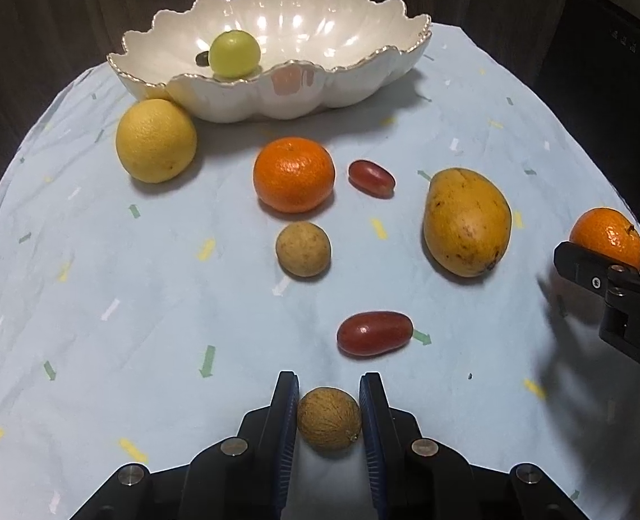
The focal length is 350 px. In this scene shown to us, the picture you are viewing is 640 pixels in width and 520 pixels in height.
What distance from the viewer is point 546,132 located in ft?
0.834

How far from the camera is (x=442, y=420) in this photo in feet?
0.430

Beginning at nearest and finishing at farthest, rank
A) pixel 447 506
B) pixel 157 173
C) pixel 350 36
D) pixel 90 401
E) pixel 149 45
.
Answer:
pixel 447 506 < pixel 90 401 < pixel 157 173 < pixel 149 45 < pixel 350 36

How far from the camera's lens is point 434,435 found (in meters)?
0.127

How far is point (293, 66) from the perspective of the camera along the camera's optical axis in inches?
6.83

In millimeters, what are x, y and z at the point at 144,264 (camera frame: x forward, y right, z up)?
(176, -98, -1)

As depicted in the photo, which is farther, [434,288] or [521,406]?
[434,288]

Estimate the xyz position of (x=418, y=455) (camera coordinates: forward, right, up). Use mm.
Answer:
(66, 22, -43)

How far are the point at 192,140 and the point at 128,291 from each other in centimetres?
10.3

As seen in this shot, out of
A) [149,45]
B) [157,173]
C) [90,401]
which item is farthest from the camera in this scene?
[149,45]

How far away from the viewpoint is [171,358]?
0.478 feet

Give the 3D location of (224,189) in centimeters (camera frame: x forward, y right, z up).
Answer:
(20.9, -6.0, 4.5)

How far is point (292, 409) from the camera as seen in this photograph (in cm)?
9.7

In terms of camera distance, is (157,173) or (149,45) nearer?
(157,173)

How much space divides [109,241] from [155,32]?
251mm

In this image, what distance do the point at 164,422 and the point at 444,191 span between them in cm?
17.6

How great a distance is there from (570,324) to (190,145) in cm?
25.4

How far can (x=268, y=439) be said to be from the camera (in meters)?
0.076

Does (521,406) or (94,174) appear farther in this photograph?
(94,174)

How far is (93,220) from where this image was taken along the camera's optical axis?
0.642 feet

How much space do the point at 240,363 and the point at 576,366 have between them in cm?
17.3

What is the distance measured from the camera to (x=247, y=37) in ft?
0.854

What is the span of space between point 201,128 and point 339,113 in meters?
0.109
